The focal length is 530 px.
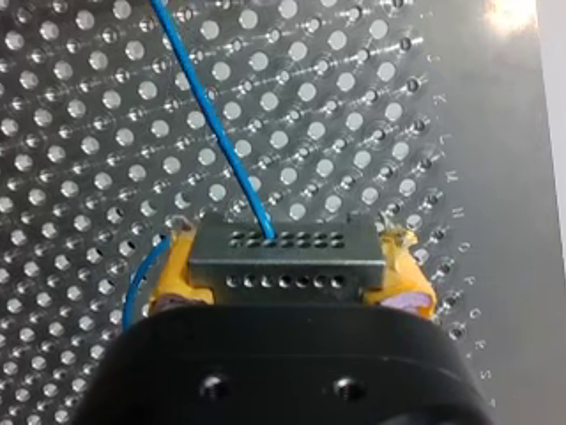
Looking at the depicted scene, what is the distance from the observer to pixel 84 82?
0.280 meters

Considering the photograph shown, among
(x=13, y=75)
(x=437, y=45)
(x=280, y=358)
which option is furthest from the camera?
(x=13, y=75)

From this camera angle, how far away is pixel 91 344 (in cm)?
32.4

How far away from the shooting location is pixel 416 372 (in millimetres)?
75

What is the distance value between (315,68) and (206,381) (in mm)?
218

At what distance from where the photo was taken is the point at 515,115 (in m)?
0.266

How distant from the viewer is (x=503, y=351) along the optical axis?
303 mm

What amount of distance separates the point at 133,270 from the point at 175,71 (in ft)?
0.379

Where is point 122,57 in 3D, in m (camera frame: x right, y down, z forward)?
(-0.082, -0.079, 0.274)

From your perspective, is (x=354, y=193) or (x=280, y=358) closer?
(x=280, y=358)

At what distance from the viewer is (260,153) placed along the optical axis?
28.2 cm

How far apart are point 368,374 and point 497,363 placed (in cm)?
26.5

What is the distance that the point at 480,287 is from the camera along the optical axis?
0.293m

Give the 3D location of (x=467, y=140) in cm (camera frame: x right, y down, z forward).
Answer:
(9.4, -3.7, 27.1)

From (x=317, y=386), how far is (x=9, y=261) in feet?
0.959

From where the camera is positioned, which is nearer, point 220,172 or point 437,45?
point 437,45

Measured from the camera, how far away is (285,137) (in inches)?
10.94
